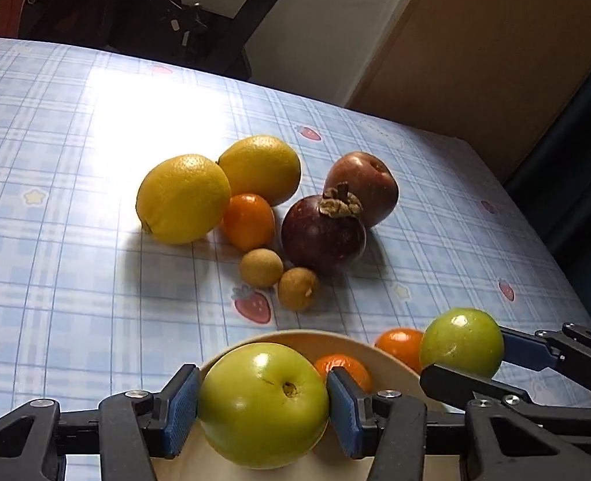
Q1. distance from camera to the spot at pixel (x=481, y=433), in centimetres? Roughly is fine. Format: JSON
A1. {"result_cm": 8}

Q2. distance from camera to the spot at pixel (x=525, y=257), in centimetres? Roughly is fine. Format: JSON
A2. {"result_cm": 50}

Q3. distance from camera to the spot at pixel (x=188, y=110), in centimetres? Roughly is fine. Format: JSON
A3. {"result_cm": 40}

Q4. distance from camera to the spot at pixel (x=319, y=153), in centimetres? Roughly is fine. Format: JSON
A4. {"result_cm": 44}

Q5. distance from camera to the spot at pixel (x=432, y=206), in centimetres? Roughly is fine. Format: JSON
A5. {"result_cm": 47}

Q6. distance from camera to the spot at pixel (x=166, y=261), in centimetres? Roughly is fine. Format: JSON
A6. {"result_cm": 26}

